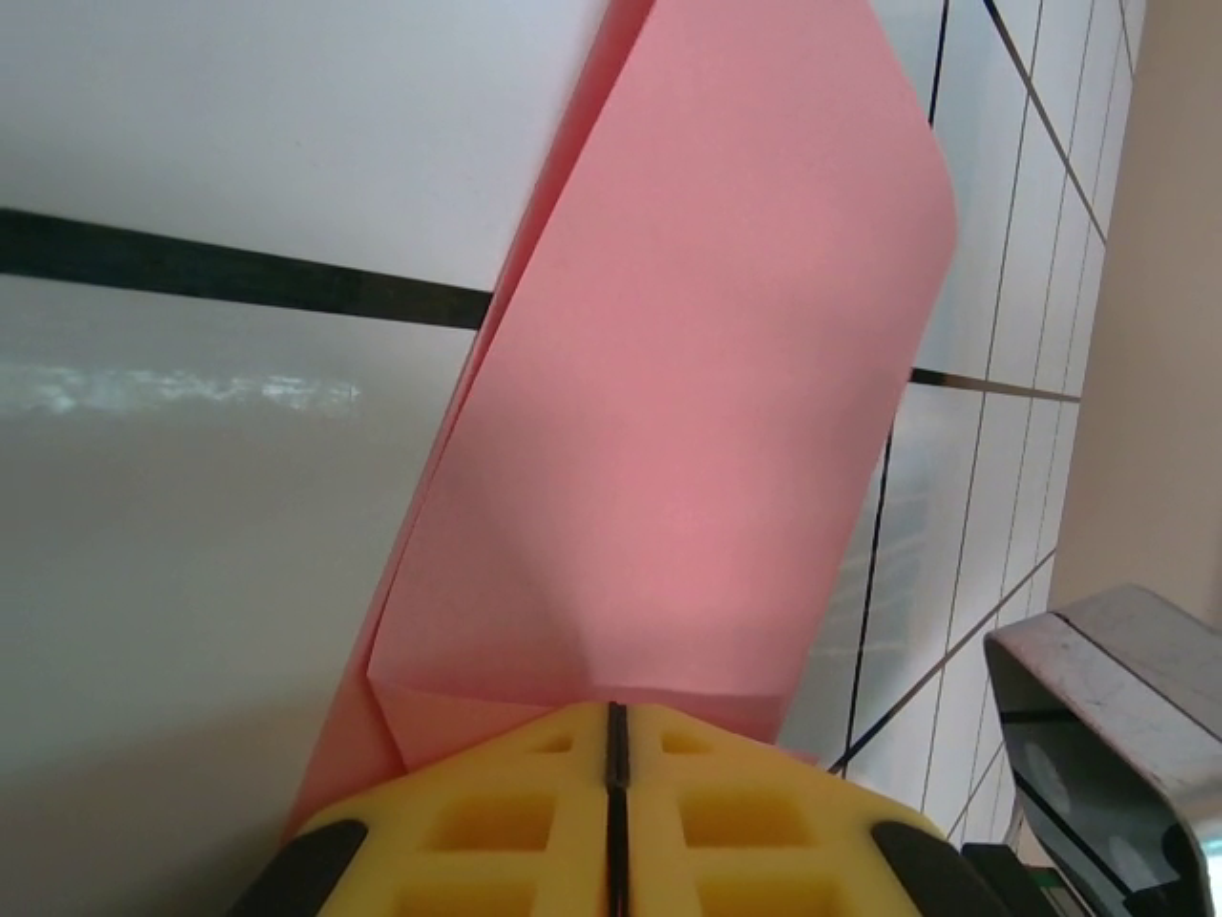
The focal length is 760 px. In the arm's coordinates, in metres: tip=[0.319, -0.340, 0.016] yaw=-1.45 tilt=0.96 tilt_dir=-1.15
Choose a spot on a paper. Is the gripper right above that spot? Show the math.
Paper: at (707, 383)
Spot straight below the gripper: (568, 717)
Offset right in the picture ≈ 0.030 m
Offset up in the picture ≈ 0.042 m
Picture right, in the arm's axes = (cos(yaw), sin(yaw)) = (cos(-1.45), sin(-1.45)) = (0.121, -0.993)
Picture up, in the arm's axes = (-sin(yaw), cos(yaw)) = (0.993, 0.121)
Move = offset right × picture right + offset up × picture up = 0.030 × (0.121, -0.993) + 0.042 × (0.993, 0.121) = (0.045, -0.025) m
Target = tip + move = (0.319, -0.340) + (0.045, -0.025) = (0.364, -0.365) m
Distance to move = √(0.045² + (-0.025)²) = 0.051 m
Lined up (within 0.02 m)? 0.051 ≥ 0.02, so no
